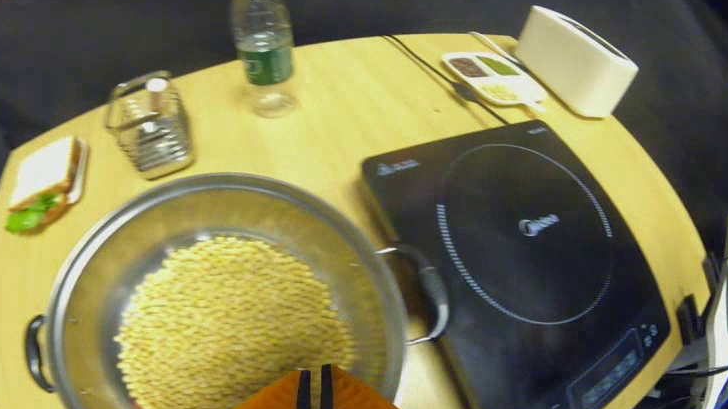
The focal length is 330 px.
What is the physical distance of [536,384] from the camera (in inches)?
7.25

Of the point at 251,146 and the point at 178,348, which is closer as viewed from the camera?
the point at 178,348

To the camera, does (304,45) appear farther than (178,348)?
Yes

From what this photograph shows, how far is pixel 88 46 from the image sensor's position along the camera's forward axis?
0.334 m

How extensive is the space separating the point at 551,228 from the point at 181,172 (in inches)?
15.77

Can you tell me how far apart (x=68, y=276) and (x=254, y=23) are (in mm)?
332

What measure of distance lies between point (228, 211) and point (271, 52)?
0.677 ft

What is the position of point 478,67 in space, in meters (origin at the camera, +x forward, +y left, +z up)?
(0.484, -0.207, 0.266)

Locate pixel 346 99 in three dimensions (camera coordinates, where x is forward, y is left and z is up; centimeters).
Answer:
(42.7, 2.0, 16.7)

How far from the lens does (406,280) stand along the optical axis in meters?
0.262

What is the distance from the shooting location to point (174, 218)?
245 mm

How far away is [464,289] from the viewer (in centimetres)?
22.8

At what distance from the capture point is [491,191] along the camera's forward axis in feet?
0.937

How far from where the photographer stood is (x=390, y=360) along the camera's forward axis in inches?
7.43

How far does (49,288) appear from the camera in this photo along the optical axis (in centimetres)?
21.8

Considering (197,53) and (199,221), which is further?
(197,53)

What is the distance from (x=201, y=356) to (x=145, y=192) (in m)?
0.166

